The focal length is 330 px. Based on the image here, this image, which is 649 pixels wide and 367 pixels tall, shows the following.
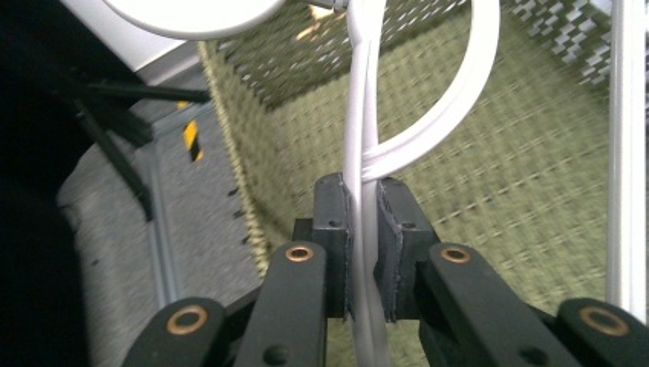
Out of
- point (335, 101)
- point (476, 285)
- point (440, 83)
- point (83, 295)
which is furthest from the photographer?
point (83, 295)

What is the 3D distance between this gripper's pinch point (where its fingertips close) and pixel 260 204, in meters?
0.088

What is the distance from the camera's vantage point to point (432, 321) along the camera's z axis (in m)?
0.073

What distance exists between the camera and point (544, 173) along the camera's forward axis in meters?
0.245

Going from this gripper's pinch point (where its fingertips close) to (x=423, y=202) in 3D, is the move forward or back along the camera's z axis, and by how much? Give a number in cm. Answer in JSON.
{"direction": "forward", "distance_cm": 14.9}

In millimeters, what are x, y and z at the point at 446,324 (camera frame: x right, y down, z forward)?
(25, 29, 68)

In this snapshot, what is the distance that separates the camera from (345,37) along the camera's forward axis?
30.7 cm

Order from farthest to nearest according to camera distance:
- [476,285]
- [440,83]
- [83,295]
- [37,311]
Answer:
[83,295]
[37,311]
[440,83]
[476,285]

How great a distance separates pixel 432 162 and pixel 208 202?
0.909m

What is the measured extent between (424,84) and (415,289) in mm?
262

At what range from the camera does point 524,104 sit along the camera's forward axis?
10.62 inches

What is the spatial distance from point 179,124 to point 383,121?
1.112 metres

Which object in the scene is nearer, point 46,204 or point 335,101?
point 335,101

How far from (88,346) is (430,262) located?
4.125ft

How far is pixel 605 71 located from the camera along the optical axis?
239mm

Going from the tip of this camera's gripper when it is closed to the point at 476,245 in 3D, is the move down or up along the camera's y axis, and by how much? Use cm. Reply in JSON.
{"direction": "down", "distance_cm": 3.7}

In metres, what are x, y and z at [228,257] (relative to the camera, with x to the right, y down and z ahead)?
(-0.279, 0.215, 0.964)

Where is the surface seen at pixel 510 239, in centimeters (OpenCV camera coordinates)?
(13.2, 4.0, 23.5)

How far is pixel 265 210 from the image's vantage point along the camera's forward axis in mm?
192

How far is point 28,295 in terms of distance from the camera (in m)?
0.908

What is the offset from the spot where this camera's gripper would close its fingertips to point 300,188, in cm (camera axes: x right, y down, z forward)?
(-3.1, -0.3, 18.4)

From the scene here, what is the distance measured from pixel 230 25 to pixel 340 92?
0.231 meters

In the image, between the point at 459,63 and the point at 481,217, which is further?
the point at 459,63

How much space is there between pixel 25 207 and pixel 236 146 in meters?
1.206

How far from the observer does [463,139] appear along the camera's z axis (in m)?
0.273

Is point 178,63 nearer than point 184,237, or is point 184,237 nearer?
point 184,237

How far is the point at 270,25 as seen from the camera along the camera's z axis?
278mm
